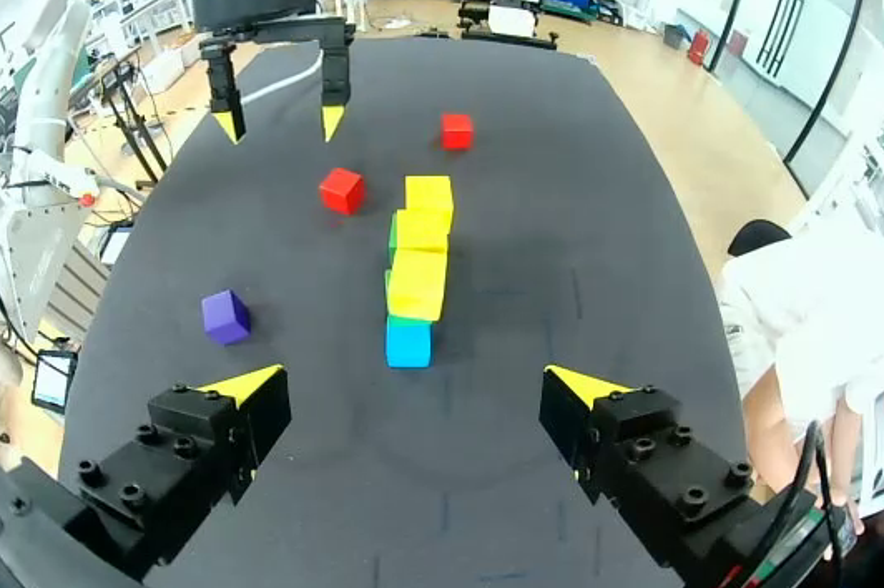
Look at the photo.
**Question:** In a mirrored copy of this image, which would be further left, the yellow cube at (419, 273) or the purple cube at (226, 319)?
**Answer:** The yellow cube.

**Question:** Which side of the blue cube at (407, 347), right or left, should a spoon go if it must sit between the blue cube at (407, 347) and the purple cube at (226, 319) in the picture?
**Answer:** Left.

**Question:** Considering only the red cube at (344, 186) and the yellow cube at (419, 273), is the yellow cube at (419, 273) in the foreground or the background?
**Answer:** The foreground.

